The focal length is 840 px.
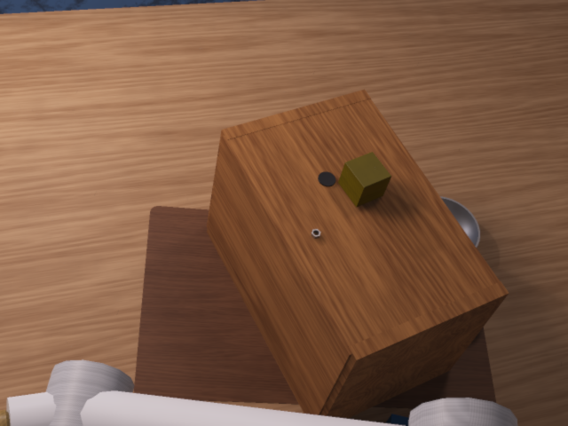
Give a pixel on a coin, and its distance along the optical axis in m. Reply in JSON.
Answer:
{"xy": [327, 178], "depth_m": 1.001}

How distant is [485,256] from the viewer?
1241 millimetres

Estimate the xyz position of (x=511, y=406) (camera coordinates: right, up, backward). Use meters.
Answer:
(0.304, -0.258, -1.107)

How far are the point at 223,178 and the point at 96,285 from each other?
0.743 feet

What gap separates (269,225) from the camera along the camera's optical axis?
96.6 cm

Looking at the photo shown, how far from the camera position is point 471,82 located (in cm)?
145.3

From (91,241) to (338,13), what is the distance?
63.9 cm

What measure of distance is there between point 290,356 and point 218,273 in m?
0.18

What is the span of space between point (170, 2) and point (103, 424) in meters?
0.84

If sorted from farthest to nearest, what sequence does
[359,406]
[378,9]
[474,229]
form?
1. [378,9]
2. [474,229]
3. [359,406]

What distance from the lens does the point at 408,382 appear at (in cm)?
106.4

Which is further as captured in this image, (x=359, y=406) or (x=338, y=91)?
(x=338, y=91)

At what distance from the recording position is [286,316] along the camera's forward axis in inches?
39.61

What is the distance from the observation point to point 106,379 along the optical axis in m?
0.85

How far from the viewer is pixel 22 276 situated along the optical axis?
110.3 centimetres

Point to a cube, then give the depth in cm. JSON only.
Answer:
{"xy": [364, 179], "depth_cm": 96.0}

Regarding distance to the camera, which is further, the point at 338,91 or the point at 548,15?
the point at 548,15

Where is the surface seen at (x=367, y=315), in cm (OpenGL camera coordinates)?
(9.1, -11.1, -90.4)

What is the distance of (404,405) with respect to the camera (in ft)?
3.55
